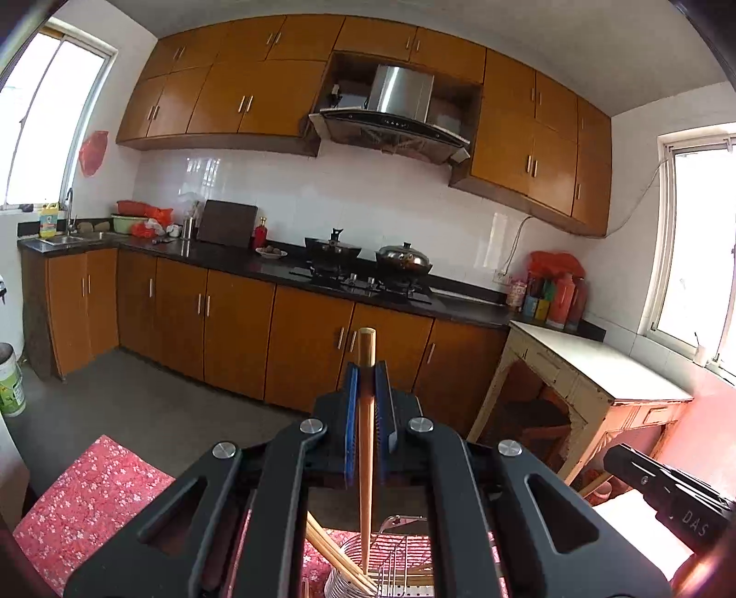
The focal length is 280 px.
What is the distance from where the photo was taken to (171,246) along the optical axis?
137.7 centimetres

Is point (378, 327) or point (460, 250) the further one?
point (460, 250)

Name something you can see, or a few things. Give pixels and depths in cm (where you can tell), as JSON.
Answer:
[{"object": "white side table", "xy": [594, 363], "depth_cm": 78.9}, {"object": "wire basket", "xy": [400, 567]}, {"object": "wooden chopstick", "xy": [365, 460]}]

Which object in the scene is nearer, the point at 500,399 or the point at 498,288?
the point at 500,399

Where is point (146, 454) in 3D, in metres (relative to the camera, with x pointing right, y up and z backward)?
(-0.910, -0.643, -0.770)

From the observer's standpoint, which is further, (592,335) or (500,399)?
(592,335)

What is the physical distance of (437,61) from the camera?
1.161 m

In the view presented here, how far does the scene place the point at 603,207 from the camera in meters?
1.328

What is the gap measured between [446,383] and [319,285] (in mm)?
791

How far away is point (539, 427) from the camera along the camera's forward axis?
93.4 centimetres

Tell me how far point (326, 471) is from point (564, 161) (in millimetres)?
1929

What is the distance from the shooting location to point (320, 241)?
138.1 centimetres

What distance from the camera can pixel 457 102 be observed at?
58.83 inches

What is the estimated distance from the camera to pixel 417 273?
1459mm

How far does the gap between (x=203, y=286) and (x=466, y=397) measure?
146.9 cm

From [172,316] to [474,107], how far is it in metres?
2.091

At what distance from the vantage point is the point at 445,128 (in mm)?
1585

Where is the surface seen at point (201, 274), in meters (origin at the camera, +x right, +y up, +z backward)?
(-0.818, 0.122, -1.231)
